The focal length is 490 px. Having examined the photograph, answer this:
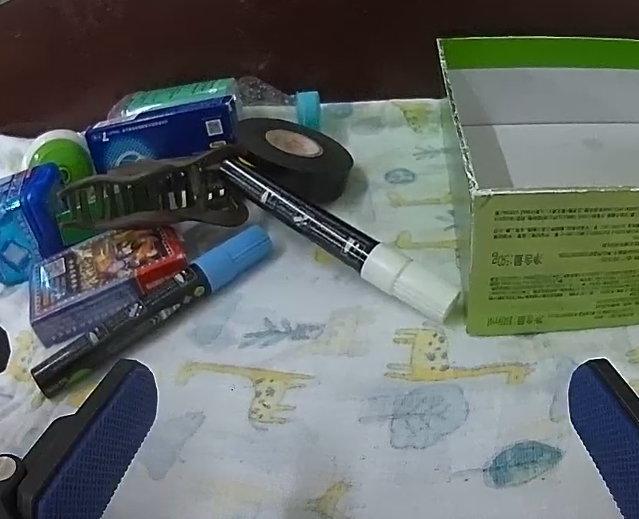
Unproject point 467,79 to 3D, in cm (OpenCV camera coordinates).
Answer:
(10.2, -12.5, 31.5)

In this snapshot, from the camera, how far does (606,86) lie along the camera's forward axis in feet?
0.97

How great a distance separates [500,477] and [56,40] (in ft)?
1.48

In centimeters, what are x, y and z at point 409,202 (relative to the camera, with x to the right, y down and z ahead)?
(5.1, -3.2, 27.5)

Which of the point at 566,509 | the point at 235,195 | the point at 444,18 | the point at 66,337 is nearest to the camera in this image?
the point at 566,509

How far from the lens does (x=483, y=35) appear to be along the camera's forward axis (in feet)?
1.00

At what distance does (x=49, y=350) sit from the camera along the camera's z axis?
21.7cm

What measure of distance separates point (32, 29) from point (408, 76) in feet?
1.12

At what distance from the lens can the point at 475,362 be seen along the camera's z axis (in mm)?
179

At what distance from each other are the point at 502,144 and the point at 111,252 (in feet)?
0.83

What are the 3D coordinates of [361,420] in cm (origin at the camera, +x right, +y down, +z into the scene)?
(1.4, 5.7, 16.7)

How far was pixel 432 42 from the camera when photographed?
0.32m

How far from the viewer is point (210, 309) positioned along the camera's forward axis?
0.745 feet

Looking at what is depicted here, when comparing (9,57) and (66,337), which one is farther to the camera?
(9,57)

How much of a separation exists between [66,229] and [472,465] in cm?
24.5

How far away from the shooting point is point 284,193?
0.23m

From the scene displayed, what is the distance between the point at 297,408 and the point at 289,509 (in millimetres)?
41

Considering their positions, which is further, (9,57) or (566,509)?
(9,57)

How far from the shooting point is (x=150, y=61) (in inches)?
14.22

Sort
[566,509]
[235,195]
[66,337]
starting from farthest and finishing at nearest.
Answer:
[235,195]
[66,337]
[566,509]

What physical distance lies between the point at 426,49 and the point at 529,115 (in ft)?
0.29

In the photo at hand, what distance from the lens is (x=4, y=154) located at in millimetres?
420

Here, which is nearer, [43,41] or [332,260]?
[332,260]
